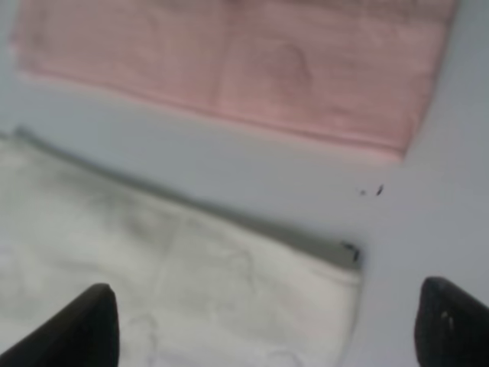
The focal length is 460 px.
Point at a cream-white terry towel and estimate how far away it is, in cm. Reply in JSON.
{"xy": [212, 293], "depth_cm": 27.6}
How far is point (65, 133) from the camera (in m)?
0.280
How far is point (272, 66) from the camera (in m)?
0.274
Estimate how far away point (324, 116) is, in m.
0.273
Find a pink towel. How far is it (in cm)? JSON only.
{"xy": [337, 72], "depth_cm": 27.2}
